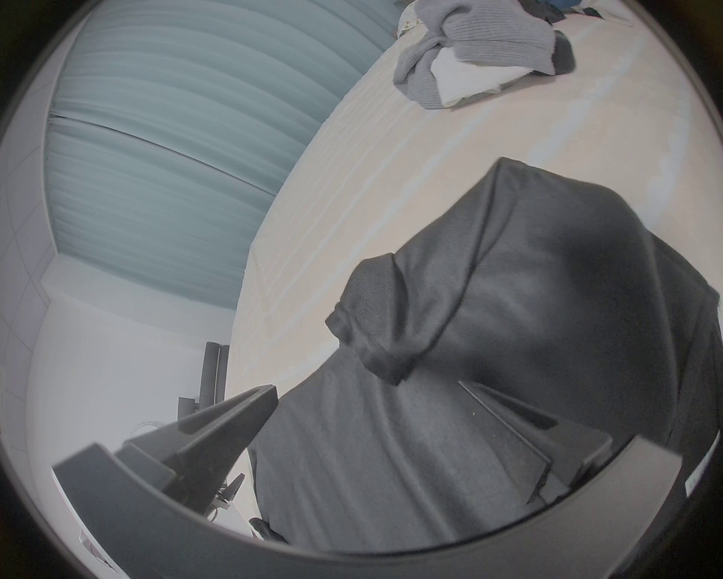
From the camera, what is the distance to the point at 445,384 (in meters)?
0.100

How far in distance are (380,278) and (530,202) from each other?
3.96 inches

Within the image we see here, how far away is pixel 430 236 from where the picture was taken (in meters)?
0.122

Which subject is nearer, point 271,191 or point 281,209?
point 281,209

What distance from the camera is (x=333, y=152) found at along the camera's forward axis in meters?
0.421

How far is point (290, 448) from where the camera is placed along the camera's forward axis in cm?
19.6

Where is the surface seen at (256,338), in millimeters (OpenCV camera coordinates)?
(-260, 121, 441)

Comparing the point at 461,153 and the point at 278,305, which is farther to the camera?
the point at 278,305

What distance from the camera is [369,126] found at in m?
0.303

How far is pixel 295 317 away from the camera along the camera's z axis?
0.287 meters

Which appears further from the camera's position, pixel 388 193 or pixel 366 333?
pixel 388 193

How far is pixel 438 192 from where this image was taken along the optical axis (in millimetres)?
147

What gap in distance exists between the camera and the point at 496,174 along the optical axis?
0.296 ft

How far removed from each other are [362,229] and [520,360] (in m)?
0.189

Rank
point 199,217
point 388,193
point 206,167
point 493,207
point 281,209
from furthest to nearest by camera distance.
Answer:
1. point 199,217
2. point 206,167
3. point 281,209
4. point 388,193
5. point 493,207

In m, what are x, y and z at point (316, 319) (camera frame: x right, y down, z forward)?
(-0.055, 0.037, 0.237)

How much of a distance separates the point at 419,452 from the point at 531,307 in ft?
0.341

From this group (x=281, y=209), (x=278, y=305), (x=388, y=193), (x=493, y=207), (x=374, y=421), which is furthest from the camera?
(x=281, y=209)

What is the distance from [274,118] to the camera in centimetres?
87.2

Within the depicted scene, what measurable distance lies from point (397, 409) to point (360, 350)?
48mm

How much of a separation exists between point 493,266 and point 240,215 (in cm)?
168.4

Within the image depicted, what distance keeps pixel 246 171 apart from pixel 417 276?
148.0 centimetres

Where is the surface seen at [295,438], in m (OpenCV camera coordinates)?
(-0.079, 0.180, 0.193)
